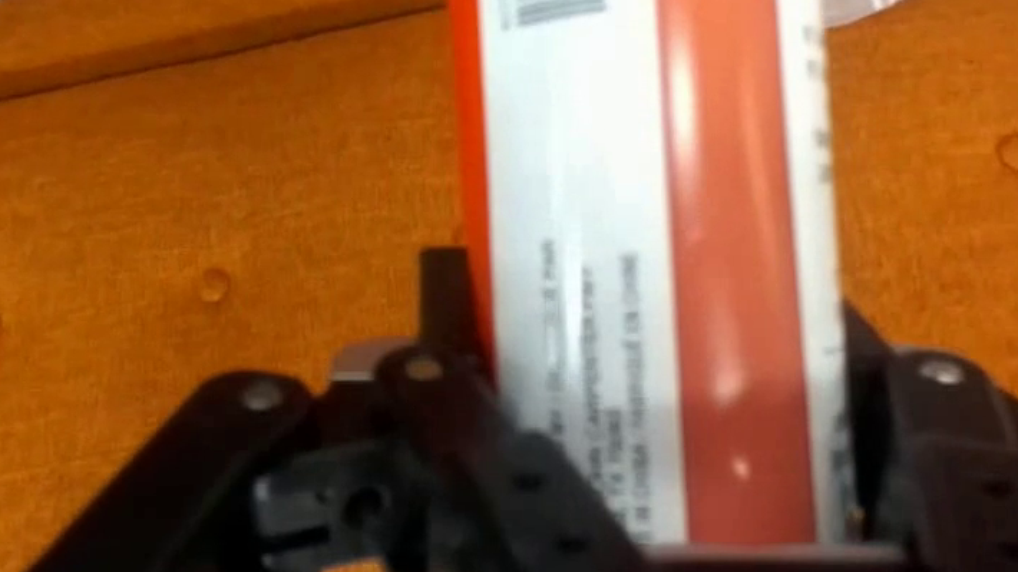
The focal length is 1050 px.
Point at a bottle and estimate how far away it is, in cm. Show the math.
Pixel: (574, 142)
Endpoints: (460, 120), (827, 100)
Size in pixels = √((827 − 460)² + (120 − 100)²) = 368 px
True size ≈ 4.5 cm
Distance from the camera = focal length × true size ÷ size in pixels = 1050 × 4.5 ÷ 368 = 12.8 cm
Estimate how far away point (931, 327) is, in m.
0.601
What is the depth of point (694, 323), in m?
0.122
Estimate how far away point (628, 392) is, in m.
0.123
